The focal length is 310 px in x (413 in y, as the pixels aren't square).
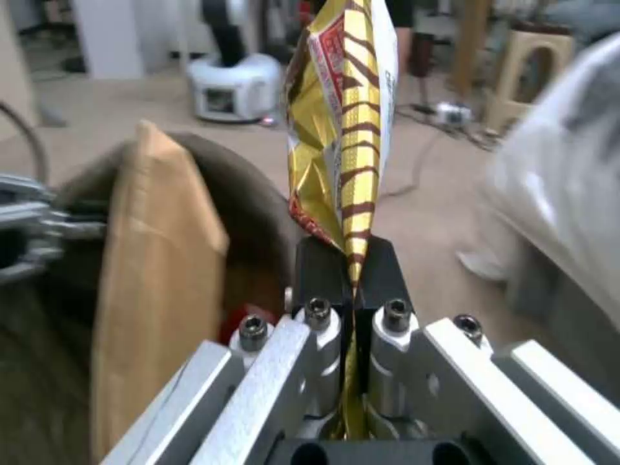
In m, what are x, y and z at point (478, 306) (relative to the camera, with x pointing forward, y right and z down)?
(0.885, 0.470, 0.158)

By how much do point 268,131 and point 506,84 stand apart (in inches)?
55.42

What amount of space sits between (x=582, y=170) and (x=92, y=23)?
2856 mm

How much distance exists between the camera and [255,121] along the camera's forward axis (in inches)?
72.84

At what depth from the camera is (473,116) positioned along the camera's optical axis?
207.7cm

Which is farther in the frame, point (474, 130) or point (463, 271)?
point (474, 130)

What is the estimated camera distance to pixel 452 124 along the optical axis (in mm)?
1926

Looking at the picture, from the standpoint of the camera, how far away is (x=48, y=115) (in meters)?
1.677

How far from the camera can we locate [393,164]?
1.539m

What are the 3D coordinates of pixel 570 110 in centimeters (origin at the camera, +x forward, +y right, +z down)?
(63.4, 52.3, -18.4)

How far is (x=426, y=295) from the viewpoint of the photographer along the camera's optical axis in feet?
3.011

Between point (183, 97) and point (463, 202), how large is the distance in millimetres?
1808

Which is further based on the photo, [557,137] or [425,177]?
[425,177]

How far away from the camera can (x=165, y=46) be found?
2.794 metres

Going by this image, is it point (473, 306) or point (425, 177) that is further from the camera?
point (425, 177)

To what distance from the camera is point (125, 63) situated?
2.372 m

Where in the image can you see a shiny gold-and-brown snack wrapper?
(342, 129)

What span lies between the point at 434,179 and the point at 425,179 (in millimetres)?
40
